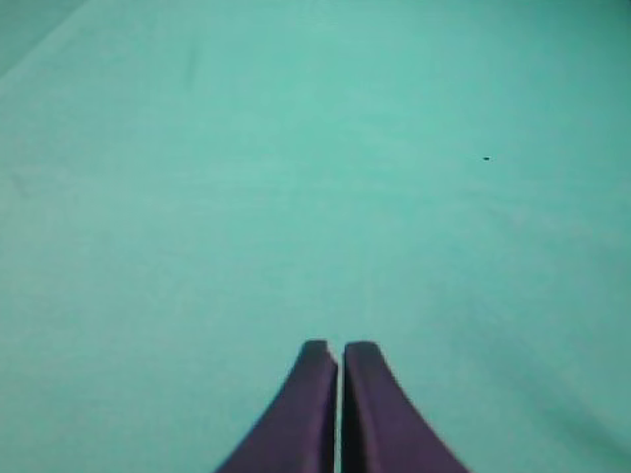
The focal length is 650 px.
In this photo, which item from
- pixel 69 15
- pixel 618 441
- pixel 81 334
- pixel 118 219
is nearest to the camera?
pixel 618 441

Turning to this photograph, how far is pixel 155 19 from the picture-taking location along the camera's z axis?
58.1 cm

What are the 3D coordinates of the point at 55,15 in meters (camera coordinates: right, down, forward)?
(-0.238, -0.203, 0.597)

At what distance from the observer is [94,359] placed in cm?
29.5

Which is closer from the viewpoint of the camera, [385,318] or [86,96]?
[385,318]

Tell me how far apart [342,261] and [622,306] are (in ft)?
0.447

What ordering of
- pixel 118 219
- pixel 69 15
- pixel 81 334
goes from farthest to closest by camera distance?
pixel 69 15, pixel 118 219, pixel 81 334

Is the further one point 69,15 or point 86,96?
point 69,15

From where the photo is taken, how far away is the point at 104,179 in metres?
0.398

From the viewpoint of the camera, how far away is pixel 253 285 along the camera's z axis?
12.84 inches

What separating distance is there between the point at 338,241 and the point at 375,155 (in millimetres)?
86

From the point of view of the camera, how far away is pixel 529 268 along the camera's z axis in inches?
12.97

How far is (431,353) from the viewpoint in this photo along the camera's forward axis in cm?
29.2

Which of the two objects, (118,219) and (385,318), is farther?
(118,219)

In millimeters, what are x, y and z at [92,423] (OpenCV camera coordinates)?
(-89, 74, 271)

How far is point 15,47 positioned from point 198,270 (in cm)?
33.5

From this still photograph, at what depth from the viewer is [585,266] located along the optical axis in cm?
32.9

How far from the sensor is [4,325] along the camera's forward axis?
12.29 inches

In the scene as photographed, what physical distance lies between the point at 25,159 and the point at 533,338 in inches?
12.62

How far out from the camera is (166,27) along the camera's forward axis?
0.568 meters

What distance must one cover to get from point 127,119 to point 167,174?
0.076 m

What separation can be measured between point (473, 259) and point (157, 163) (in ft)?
0.668

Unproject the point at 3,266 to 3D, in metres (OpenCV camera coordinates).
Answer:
(-0.159, 0.015, 0.342)
